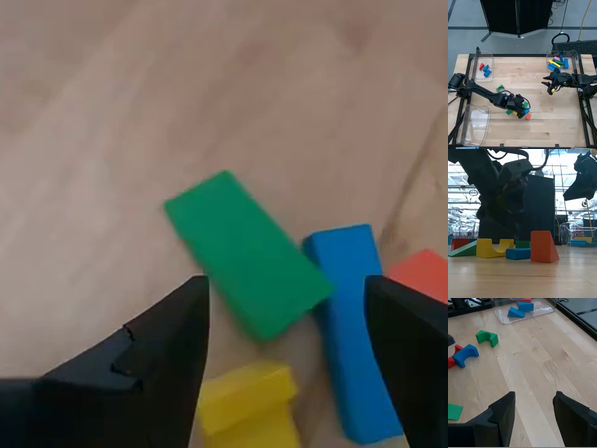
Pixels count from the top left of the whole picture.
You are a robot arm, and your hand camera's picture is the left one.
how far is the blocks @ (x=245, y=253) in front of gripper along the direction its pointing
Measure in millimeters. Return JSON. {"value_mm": 32}
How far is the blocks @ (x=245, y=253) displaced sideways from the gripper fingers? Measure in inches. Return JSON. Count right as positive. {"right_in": -0.4}
